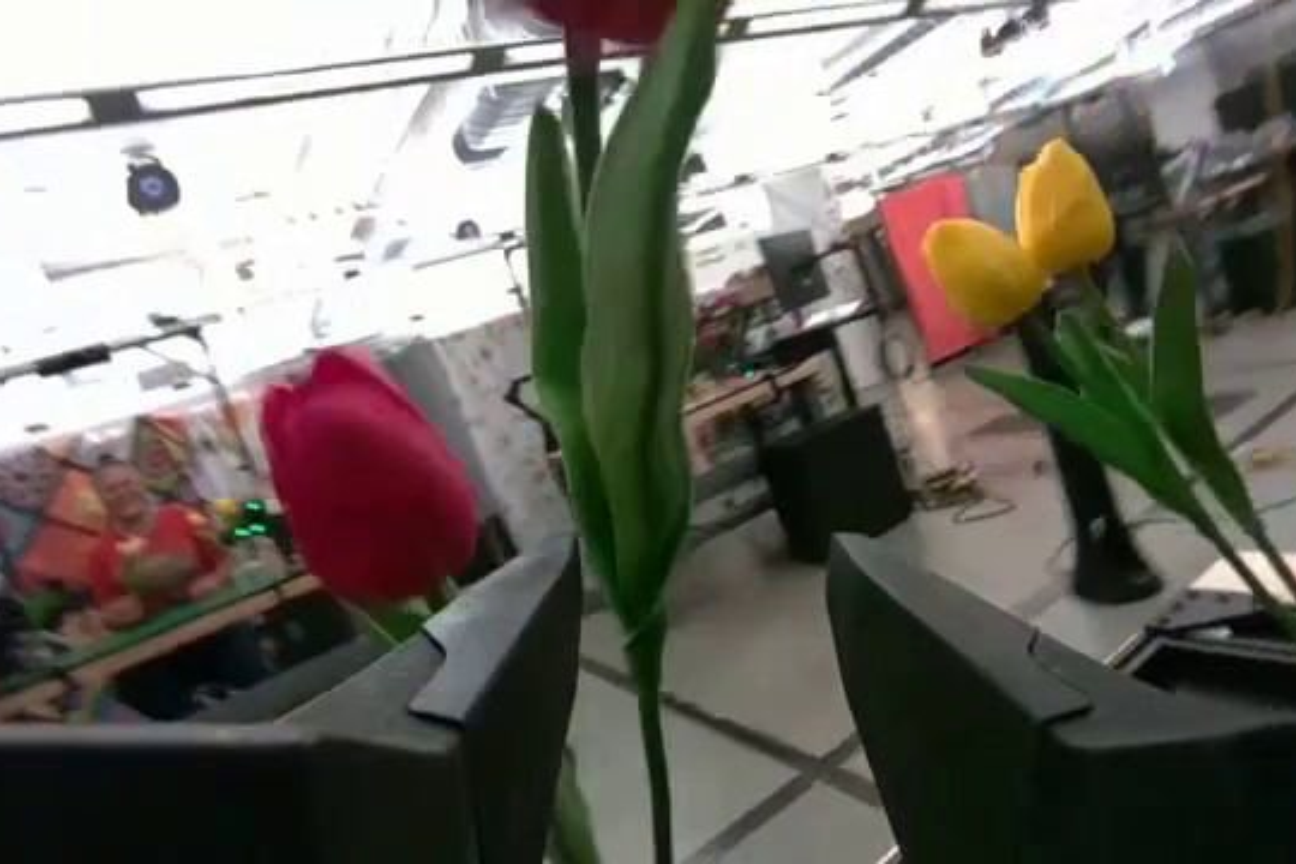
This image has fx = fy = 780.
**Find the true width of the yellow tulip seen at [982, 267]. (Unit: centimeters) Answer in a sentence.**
Side to side, the width of the yellow tulip seen at [982, 267] is about 3.0cm.

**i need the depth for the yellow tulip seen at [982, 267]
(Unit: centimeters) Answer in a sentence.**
The image puts the yellow tulip seen at [982, 267] at a depth of 29.0cm.

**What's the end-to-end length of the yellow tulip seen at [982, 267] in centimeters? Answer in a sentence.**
A ruler laid along the yellow tulip seen at [982, 267] would read about 4.5cm.

